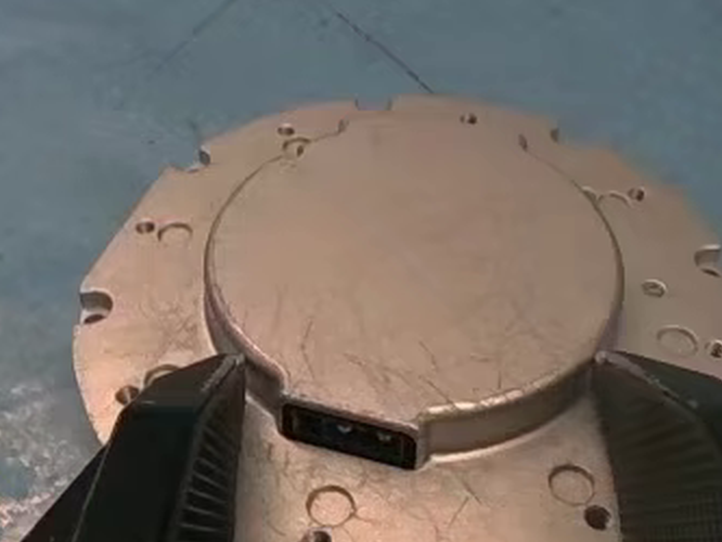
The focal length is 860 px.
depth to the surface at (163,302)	4.6 inches
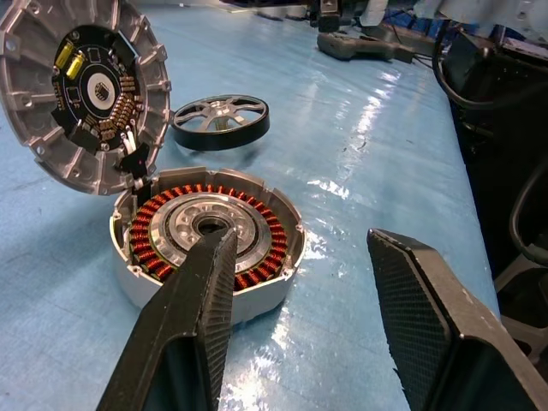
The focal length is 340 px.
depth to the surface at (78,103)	5.5 inches
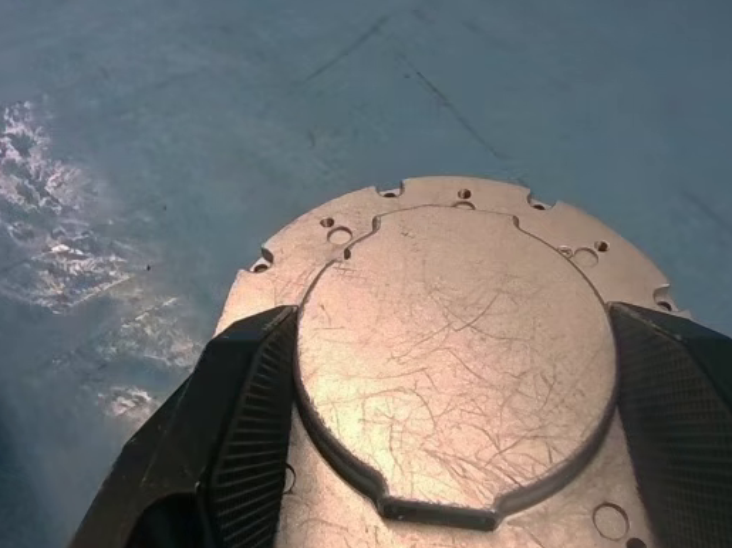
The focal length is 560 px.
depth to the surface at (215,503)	2.5 inches
